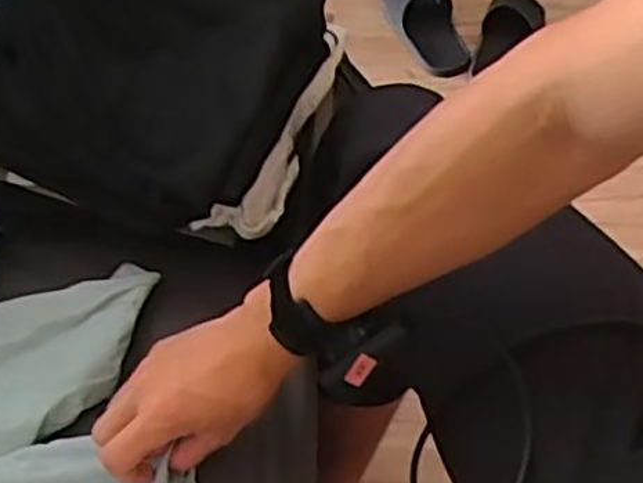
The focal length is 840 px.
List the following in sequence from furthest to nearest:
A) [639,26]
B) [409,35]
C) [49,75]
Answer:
[409,35] → [49,75] → [639,26]

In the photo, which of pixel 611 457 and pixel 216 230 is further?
pixel 216 230

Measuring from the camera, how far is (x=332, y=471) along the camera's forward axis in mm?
840

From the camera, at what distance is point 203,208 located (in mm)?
612

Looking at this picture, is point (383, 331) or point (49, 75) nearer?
point (383, 331)

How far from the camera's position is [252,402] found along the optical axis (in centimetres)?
55.7

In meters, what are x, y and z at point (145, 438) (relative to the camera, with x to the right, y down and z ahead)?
(-0.112, 0.125, 0.531)

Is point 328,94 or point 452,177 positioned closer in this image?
point 452,177

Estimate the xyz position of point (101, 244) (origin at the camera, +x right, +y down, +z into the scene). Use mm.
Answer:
(-184, 2, 702)

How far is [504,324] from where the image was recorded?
1.737 feet

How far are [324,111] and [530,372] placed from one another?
36.8 cm

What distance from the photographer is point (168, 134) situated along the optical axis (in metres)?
0.643

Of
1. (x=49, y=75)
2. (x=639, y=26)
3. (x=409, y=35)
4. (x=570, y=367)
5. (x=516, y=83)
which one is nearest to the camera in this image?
(x=639, y=26)

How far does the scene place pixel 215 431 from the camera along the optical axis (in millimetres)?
558

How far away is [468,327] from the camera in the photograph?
532 mm

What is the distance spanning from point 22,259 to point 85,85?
6.32 inches

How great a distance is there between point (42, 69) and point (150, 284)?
0.191 meters

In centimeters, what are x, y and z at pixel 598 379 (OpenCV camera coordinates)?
(16.6, 8.3, 50.8)

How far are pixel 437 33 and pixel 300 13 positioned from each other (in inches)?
32.18

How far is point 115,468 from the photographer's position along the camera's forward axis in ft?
1.773

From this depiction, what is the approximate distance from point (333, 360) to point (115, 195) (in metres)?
0.217

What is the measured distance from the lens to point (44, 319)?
66.3 centimetres

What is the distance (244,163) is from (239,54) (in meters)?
0.112
